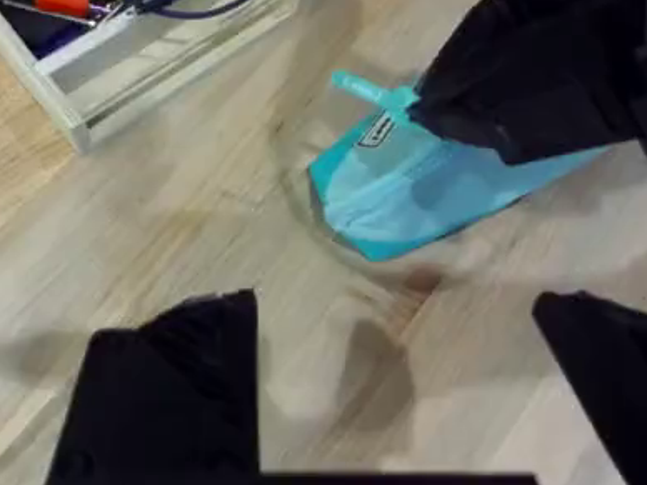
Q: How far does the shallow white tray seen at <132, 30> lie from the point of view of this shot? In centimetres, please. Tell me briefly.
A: The shallow white tray seen at <132, 30> appears at a camera distance of 35.7 cm.
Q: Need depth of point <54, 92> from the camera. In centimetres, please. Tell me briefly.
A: From the lens, point <54, 92> is about 32.8 cm away.
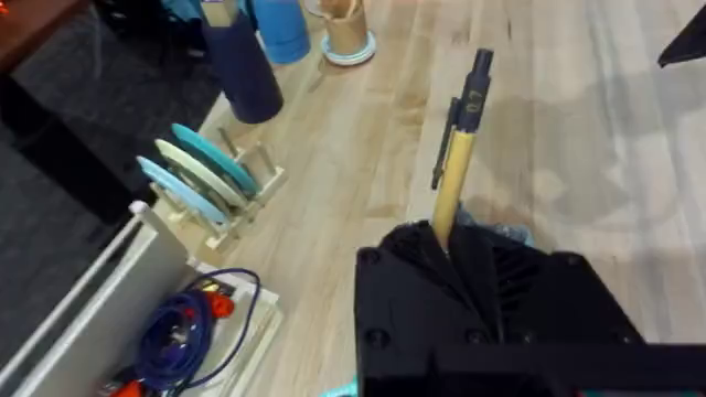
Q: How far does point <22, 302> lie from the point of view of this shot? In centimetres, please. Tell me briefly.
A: Point <22, 302> appears at a camera distance of 147.1 cm.
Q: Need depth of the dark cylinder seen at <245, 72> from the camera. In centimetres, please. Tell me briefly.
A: From the lens, the dark cylinder seen at <245, 72> is about 51.3 cm away.
